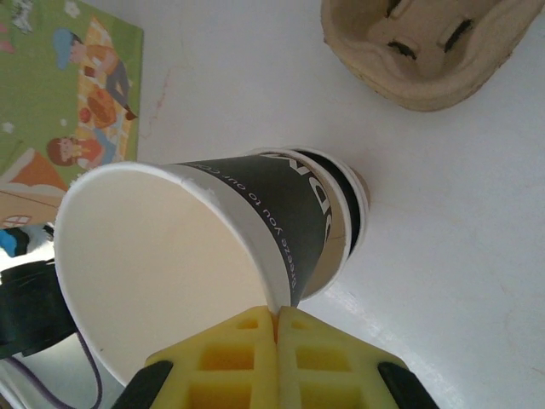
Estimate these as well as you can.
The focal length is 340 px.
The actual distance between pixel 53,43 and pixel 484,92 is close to 36.2 centimetres.
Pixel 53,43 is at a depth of 29.6 centimetres.
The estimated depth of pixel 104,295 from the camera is 13.2 centimetres.
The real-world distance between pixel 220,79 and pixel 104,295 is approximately 26.6 centimetres.
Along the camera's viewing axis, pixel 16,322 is 31.2 centimetres out.
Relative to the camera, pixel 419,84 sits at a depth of 18.5 centimetres.
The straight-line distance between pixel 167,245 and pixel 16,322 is 26.8 centimetres.
